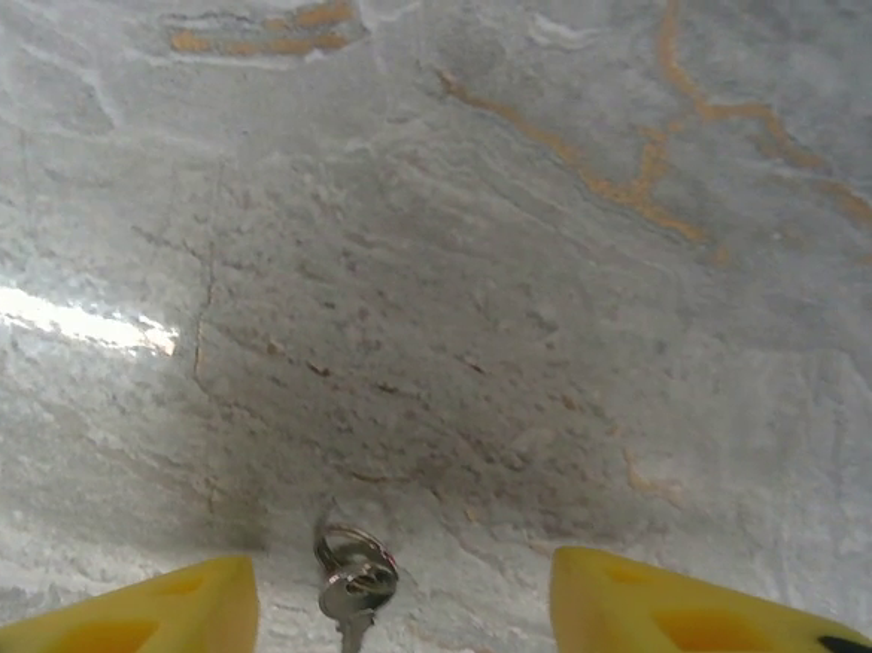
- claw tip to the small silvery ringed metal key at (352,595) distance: 1.7 centimetres
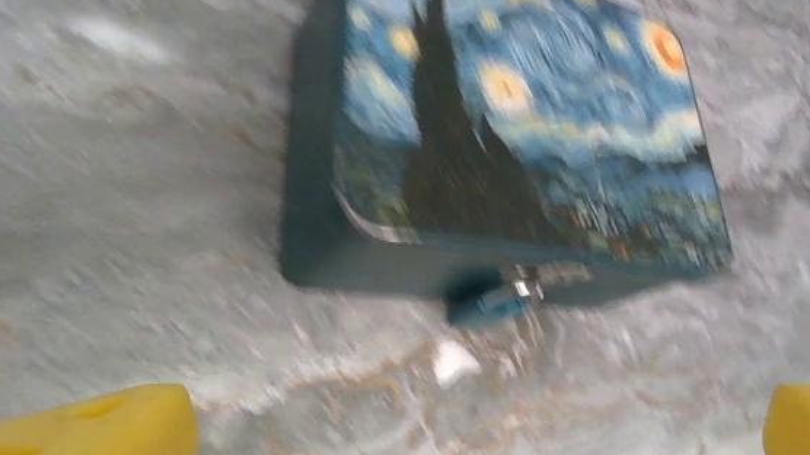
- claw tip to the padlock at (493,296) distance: 13.0 centimetres
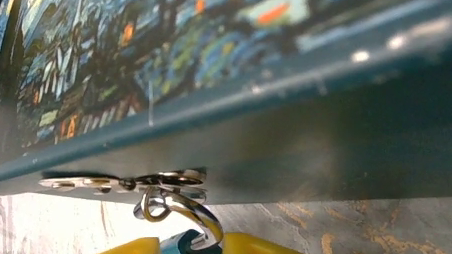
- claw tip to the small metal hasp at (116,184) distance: 2.6 centimetres
